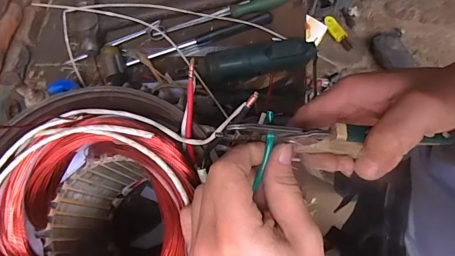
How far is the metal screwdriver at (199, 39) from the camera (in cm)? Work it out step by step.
Opposite edges: (126, 66), (271, 15)
Physical size across the line of sight: about 25.9 cm
Size in the image = sqrt((271 - 126)^2 + (66 - 15)^2) = 154 px
Focal length: about 360 px
Depth = focal length * physical size / size in the image = 360 * 25.9 / 154 = 60.5 cm
